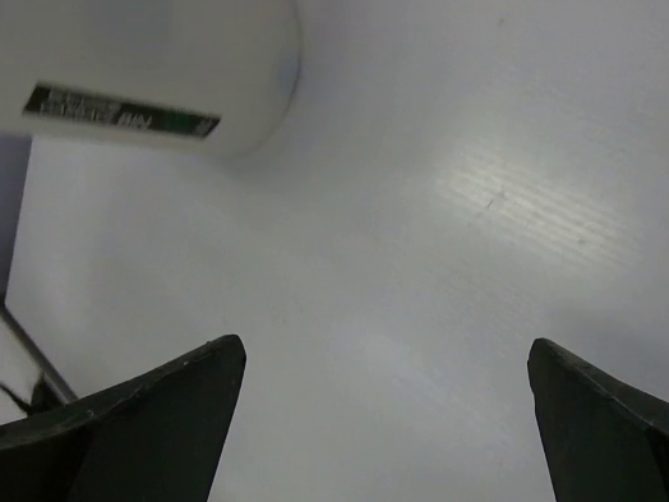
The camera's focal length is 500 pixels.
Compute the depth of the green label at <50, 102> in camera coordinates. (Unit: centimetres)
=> 28.3 centimetres
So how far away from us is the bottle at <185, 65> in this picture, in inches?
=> 12.6 inches
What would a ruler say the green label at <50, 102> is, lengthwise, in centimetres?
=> 11.7 centimetres
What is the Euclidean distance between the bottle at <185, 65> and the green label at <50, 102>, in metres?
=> 0.080 metres
